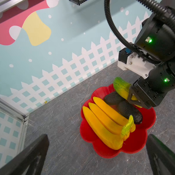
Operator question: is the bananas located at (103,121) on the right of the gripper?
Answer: yes
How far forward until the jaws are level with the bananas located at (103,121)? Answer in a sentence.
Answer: The fingertips would draw level with the bananas located at (103,121) after a forward move of 0.188 m.
